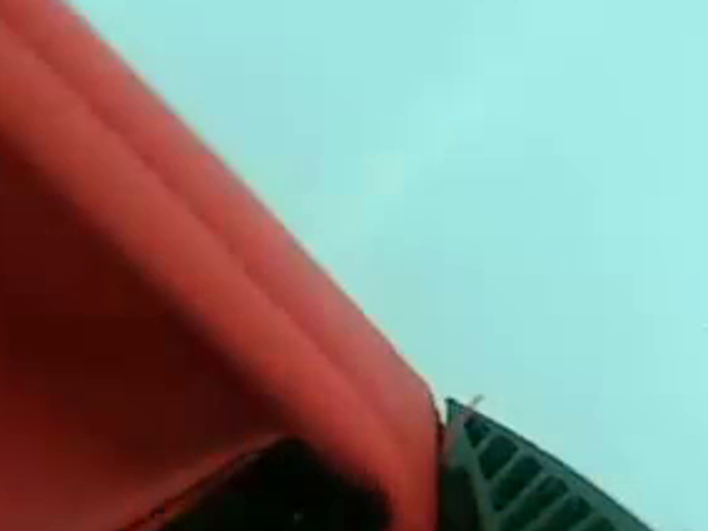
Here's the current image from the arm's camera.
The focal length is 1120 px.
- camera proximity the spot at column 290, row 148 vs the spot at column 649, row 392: spot at column 649, row 392
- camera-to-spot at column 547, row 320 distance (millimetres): 646
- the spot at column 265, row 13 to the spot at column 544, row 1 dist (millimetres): 162
